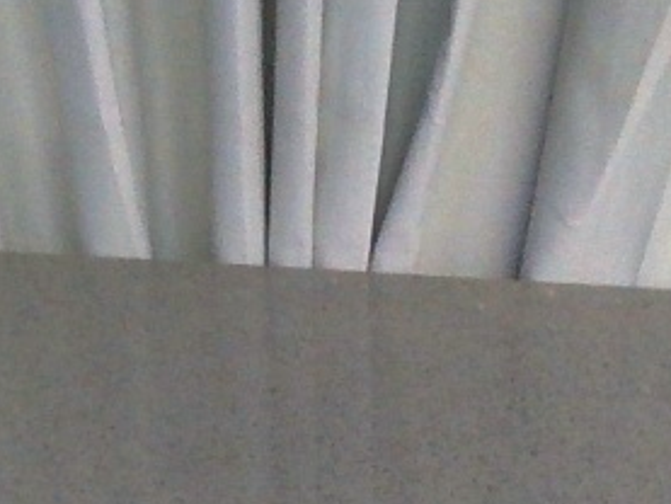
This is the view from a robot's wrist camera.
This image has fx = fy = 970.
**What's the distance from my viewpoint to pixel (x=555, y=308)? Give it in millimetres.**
636 mm

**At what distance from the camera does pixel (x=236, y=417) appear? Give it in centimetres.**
52.1 cm

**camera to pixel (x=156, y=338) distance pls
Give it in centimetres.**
59.7 cm

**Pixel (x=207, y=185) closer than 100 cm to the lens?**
Yes

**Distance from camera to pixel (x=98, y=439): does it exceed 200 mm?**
Yes

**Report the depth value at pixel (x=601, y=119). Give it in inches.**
23.2 in

